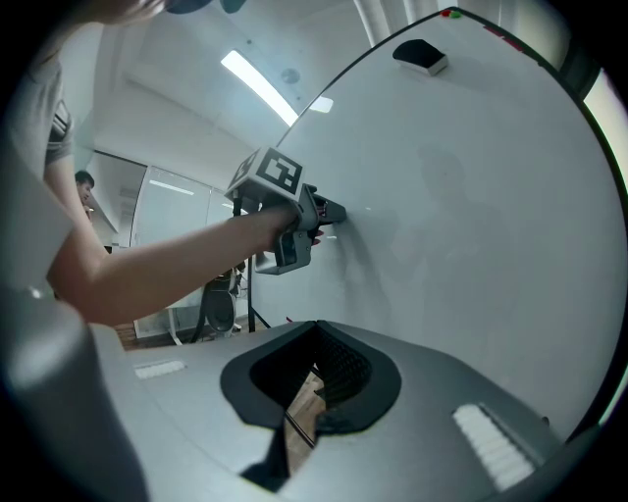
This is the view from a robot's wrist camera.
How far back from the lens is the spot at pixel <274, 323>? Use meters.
0.556 m
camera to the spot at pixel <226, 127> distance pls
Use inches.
74.8 in
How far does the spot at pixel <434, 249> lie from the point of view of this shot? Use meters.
0.163 m
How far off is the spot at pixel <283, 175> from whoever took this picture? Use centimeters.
16.8 cm
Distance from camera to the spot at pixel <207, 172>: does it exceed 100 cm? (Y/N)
Y
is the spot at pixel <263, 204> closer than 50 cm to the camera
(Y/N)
Y
